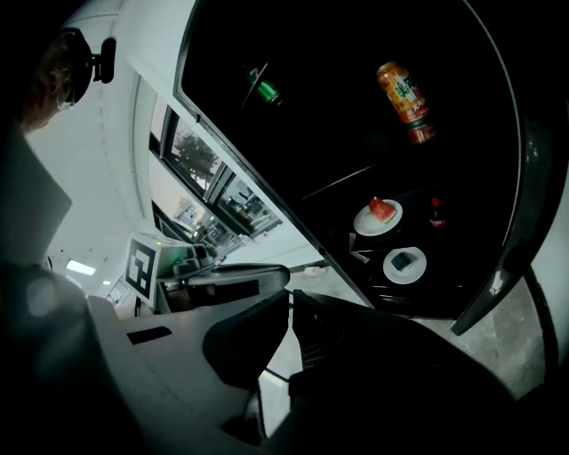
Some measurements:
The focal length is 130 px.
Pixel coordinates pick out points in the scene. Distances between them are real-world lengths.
[request] What's the length of the vector from the spot at [239, 251] to the spot at [196, 140]?
[reply] 1243 mm
[request] how far the spot at [178, 200] from the spot at [368, 255]
[reply] 2118 mm
[request] What is the distance between the camera and the spot at [199, 206]?
[reply] 1455 mm
